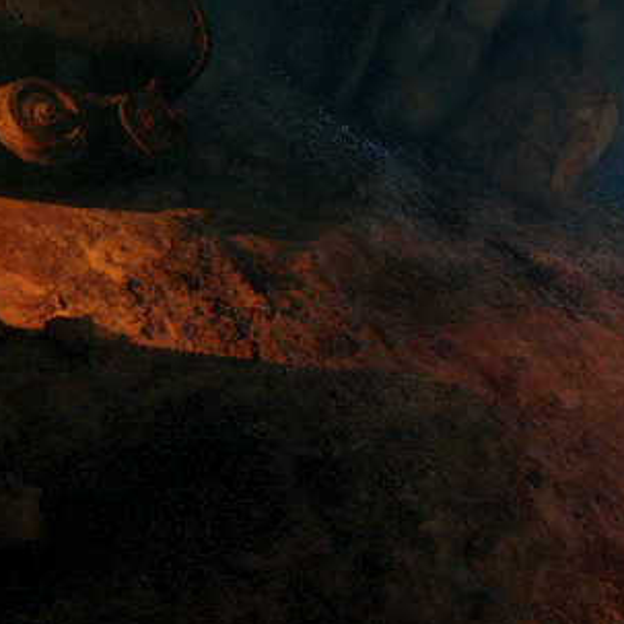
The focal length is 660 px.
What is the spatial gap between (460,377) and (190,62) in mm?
2363

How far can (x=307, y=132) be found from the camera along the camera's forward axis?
5839 millimetres

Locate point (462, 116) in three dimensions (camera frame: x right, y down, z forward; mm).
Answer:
(1700, -2213, 7400)

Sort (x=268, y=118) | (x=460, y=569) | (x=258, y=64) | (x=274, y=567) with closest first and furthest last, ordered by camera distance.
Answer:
1. (x=274, y=567)
2. (x=460, y=569)
3. (x=268, y=118)
4. (x=258, y=64)

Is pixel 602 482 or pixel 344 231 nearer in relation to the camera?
pixel 602 482

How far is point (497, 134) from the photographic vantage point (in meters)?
7.22

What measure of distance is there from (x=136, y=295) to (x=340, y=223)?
176 centimetres

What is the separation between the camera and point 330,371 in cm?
332

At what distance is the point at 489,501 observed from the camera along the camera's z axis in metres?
3.00

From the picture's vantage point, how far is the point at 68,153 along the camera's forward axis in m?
3.08

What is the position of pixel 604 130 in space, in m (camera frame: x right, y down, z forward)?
(3.35, -2.08, 7.48)

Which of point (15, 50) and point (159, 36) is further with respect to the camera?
point (159, 36)

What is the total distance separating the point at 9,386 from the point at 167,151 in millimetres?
1469

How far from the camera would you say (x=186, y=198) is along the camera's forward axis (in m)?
4.03

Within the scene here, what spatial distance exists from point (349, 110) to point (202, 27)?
3.42m

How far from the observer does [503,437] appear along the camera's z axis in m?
3.46

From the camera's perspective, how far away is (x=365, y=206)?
16.1ft

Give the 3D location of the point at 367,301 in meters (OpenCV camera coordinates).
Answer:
(0.34, -0.07, 4.04)

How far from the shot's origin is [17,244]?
315 centimetres

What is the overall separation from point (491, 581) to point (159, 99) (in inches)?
110

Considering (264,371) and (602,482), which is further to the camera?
(602,482)

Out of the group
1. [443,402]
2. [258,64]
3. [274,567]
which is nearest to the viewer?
[274,567]

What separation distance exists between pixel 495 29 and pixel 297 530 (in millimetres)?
7418
